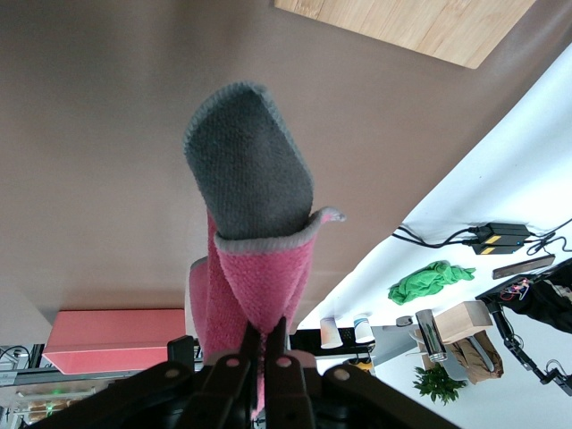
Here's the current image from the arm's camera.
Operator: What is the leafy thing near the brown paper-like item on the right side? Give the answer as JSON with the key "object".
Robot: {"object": "plant"}
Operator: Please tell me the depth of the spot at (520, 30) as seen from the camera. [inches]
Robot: 14.2 inches
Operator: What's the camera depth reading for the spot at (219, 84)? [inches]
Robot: 14.4 inches
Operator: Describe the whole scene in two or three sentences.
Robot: A black gripper reaches in from the bottom of the view and holds a pink and grey piece of fabric over a plain brownish surface. A wooden board lies at the top edge and a red box-like object sits at the left. On a white surface to the right there are a bunched green cloth, black cables, a plant and other assorted items.
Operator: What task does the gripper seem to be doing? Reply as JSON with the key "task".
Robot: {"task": "handling a piece of fabric, perhaps folding or moving it"}
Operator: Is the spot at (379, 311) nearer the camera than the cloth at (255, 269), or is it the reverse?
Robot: the cloth at (255, 269)
